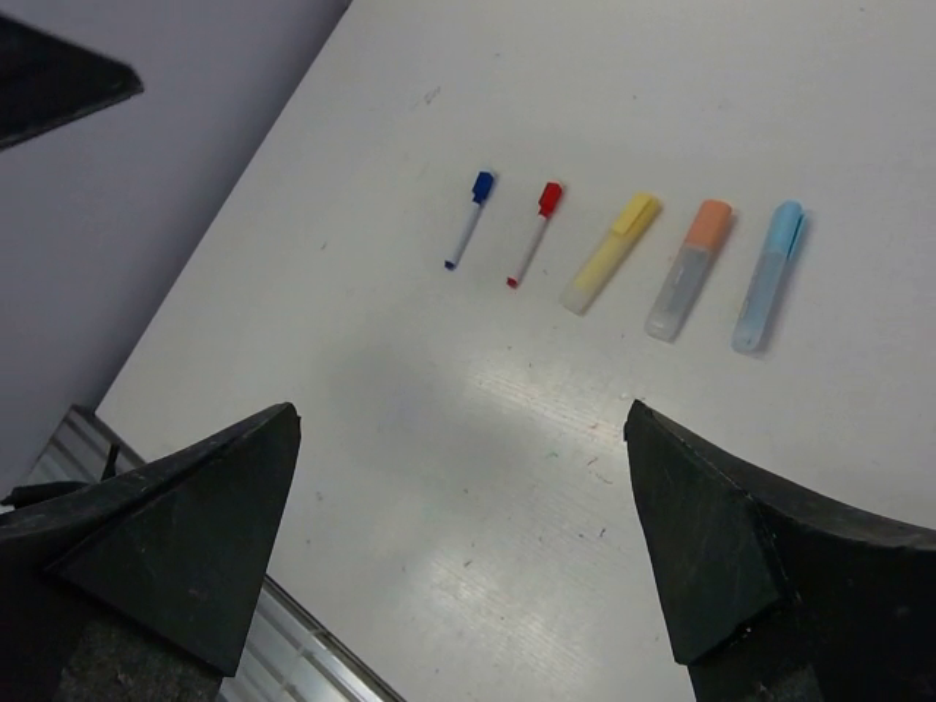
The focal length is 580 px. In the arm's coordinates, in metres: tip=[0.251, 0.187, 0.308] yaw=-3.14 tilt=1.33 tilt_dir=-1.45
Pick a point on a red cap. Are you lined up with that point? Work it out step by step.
Red cap: pixel (550, 196)
Going straight down, the gripper lands at: (665, 539)
Gap right in the image: about -0.062 m
Gap up in the image: about 0.304 m
Image right, in the arm's axes = (cos(yaw), sin(yaw)) = (cos(-3.14), sin(-3.14)) = (-1.000, -0.002)
Image up, in the arm's axes = (-sin(yaw), cos(yaw)) = (0.002, -1.000)
Move = gap right * image right + gap up * image up = -0.062 * (-1.000, -0.002) + 0.304 * (0.002, -1.000) = (0.063, -0.304) m
Target = tip + move = (0.251, 0.187) + (0.063, -0.304) = (0.314, -0.117) m
Length of the move = sqrt(0.063^2 + (-0.304)^2) = 0.310 m
Lined up (within 0.02 m)? 0.310 >= 0.02, so no
